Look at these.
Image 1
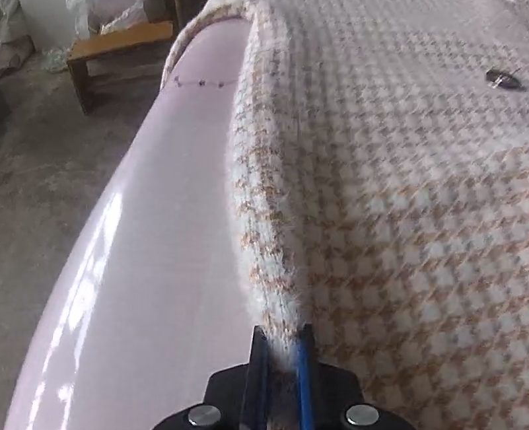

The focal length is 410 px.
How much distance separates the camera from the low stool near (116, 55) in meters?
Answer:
0.979 m
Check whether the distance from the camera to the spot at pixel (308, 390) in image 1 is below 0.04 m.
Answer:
no
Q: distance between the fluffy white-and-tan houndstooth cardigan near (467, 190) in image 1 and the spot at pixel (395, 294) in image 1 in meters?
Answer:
0.065 m
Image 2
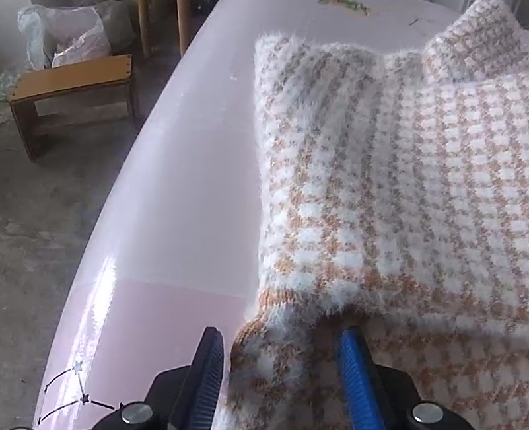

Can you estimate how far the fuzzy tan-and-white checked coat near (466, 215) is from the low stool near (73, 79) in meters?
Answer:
0.872 m
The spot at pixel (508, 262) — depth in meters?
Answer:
0.137 m
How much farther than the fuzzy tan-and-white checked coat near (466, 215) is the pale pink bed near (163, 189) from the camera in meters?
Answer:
0.037 m
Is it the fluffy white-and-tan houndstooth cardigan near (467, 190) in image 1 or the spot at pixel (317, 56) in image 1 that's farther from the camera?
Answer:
the spot at pixel (317, 56) in image 1
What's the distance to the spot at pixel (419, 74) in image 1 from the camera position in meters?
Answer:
0.237 m
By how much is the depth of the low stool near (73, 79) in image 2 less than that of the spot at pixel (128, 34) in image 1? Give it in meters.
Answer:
0.225 m
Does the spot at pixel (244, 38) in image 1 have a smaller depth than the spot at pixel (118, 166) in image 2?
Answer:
yes
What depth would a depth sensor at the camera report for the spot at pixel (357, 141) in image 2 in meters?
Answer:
0.179 m
